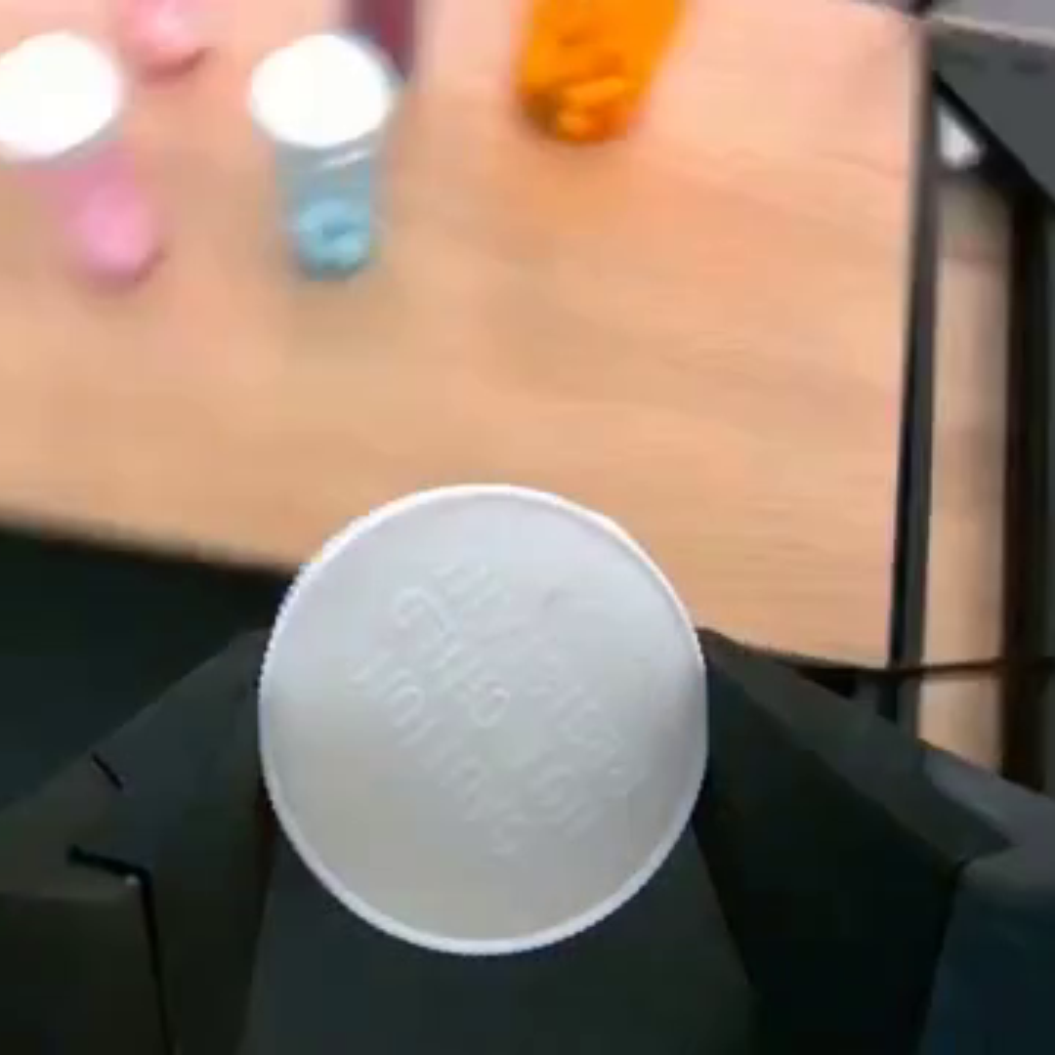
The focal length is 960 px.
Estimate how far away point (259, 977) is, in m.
0.252
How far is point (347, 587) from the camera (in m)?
0.094
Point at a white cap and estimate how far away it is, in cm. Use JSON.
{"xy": [485, 698], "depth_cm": 9.2}
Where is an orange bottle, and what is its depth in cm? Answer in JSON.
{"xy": [575, 98], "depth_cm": 25.2}
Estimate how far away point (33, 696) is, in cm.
26.7
